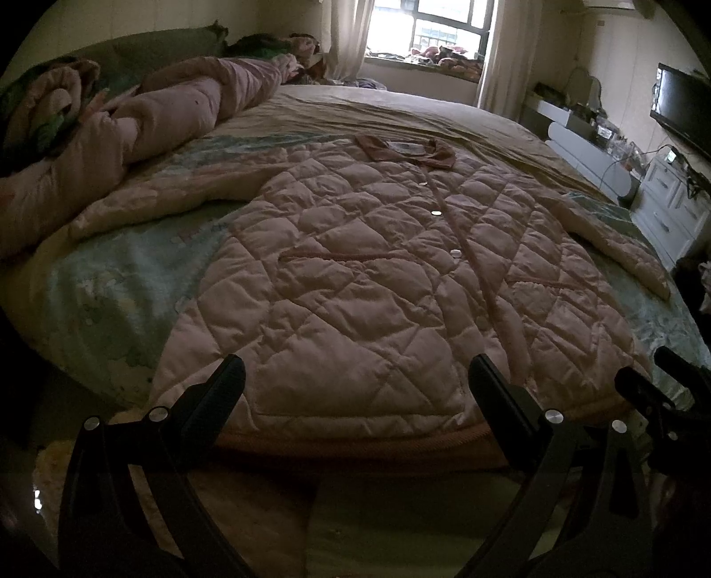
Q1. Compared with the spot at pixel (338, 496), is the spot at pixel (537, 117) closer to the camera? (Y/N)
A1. N

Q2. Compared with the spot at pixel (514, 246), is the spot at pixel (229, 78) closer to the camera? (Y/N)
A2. N

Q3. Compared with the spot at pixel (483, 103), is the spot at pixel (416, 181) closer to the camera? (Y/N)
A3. Y

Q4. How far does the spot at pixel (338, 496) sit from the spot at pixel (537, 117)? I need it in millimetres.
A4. 3064 millimeters

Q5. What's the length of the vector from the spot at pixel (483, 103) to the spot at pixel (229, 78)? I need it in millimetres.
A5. 2382 millimeters

